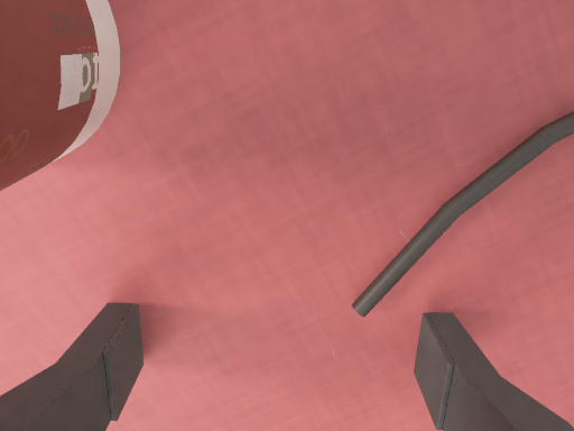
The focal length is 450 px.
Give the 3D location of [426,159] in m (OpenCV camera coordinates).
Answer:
(0.038, -0.015, 0.124)

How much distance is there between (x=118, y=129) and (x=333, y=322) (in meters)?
0.085

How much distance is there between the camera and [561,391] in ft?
0.509

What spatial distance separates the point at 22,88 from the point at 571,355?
0.558 feet

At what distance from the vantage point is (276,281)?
0.137m

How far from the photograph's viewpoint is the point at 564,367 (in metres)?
0.151

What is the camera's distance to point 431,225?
0.127 m

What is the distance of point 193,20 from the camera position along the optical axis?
110mm

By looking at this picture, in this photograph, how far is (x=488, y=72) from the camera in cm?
11.6

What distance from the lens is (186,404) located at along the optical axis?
15.3 centimetres

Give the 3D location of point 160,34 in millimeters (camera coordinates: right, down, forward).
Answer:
(-31, -44, 111)

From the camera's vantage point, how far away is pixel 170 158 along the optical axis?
122 millimetres

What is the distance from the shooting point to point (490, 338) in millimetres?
146

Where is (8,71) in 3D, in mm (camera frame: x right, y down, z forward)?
(-40, -21, 65)
